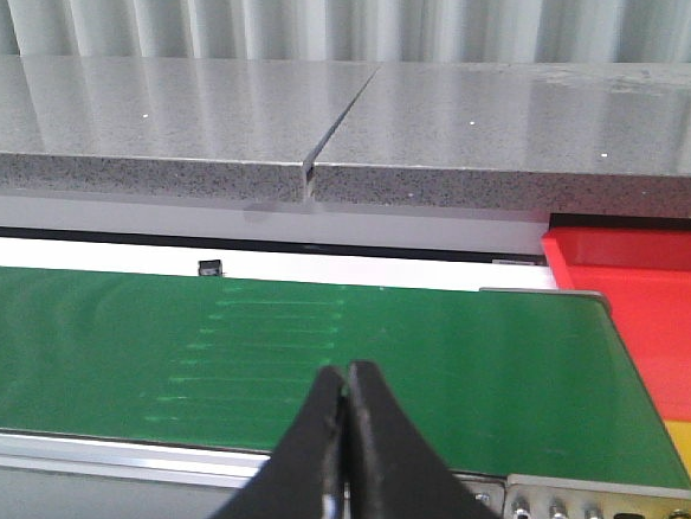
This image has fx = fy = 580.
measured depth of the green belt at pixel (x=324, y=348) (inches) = 12.7
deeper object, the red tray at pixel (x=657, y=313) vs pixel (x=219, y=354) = red tray at pixel (x=657, y=313)
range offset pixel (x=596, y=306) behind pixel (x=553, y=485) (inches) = 4.7
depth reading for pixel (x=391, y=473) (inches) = 3.0
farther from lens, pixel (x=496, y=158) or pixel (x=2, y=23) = pixel (x=2, y=23)
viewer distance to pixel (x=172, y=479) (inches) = 10.5
